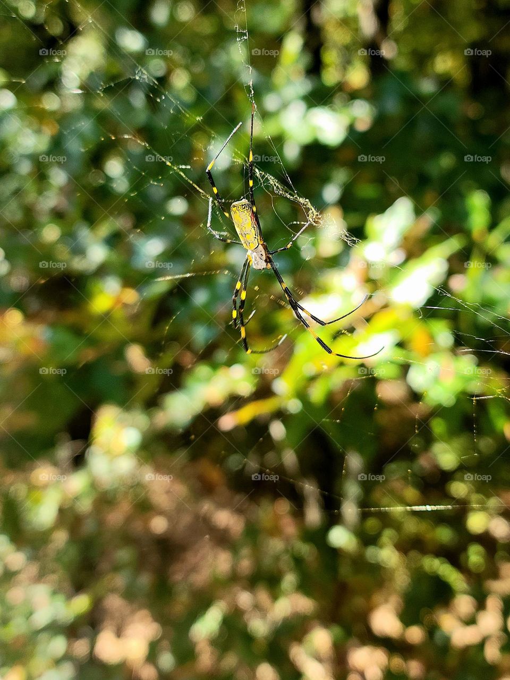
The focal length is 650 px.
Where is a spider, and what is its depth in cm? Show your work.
Location: (260, 253)
Edge pixels: (218, 153), (328, 353)
Apparent size = sqrt((328 - 218)^2 + (353 - 153)^2) = 228 px
True size ≈ 7.8 cm
Depth = focal length * true size / apparent size = 650 * 7.8 / 228 = 22.2 cm
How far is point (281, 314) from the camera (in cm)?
23.5
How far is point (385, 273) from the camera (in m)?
0.211
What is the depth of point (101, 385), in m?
0.241
